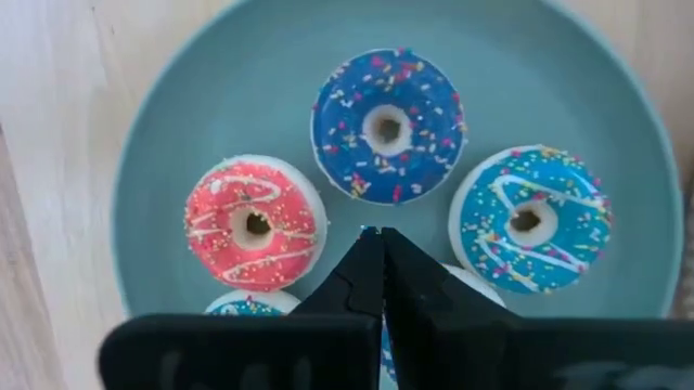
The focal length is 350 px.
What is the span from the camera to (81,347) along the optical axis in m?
0.15

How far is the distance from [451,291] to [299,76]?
8.4cm

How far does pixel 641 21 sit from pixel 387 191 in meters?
0.10

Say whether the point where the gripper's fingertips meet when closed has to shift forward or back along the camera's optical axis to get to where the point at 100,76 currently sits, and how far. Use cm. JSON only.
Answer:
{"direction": "forward", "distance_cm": 1.9}

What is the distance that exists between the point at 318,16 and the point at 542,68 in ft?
0.24

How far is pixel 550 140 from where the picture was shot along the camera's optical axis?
11.5 centimetres

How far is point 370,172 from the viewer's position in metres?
0.10

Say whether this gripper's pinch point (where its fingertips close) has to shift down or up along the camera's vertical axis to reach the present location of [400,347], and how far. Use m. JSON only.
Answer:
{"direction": "down", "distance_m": 0.018}

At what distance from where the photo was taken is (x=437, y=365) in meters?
0.06

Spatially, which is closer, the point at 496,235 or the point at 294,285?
the point at 496,235

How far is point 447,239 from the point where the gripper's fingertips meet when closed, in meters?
0.03

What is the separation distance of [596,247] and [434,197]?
50 mm

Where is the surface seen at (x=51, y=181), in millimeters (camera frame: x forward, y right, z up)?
(137, -116, 5)

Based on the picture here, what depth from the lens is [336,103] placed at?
10.1 centimetres

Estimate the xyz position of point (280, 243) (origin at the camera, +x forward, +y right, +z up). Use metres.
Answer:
(0.113, -0.021, -0.016)

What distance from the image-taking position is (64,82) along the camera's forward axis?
130 millimetres

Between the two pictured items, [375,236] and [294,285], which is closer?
[375,236]

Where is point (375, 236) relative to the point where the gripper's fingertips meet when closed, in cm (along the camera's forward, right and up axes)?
(-0.7, -0.2, 0.6)

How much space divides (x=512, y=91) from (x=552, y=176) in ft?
0.10

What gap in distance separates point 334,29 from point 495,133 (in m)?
0.06

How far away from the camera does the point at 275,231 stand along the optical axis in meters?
0.12

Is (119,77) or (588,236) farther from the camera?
(119,77)

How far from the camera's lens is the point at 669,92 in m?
0.12

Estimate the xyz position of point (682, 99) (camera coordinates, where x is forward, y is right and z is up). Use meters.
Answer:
(0.117, 0.113, 0.032)

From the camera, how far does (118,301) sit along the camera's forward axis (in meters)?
0.14
